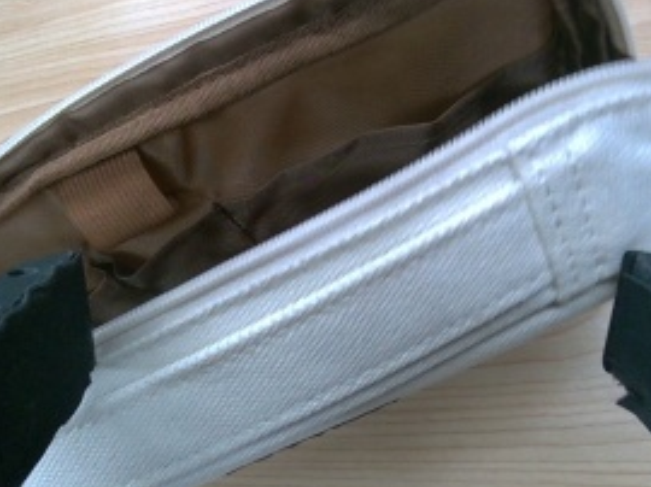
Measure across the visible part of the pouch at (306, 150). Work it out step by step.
Physical size ≈ 9.1 cm
Opposite edges: (238, 8), (419, 386)
Size in pixels = √((419 - 238)² + (386 - 8)²) = 419 px
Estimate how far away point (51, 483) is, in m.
0.101
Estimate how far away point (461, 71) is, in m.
0.136
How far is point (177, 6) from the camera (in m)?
0.283
